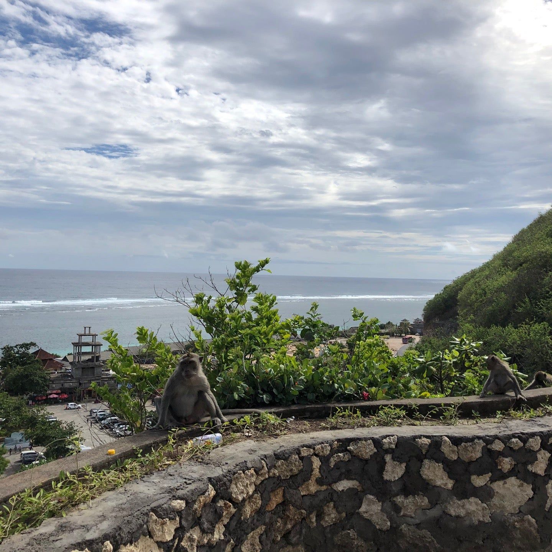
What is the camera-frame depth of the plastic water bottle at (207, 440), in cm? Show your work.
Edge pixels: (191, 440), (222, 438)
True size across the view ≈ 24.1 cm
Size in the image = √((222 − 191)² + (440 − 438)²) = 31 px
Focal length ≈ 490 px
Depth = focal length × true size / size in the image = 490 × 24.1 / 31 = 380.9 cm
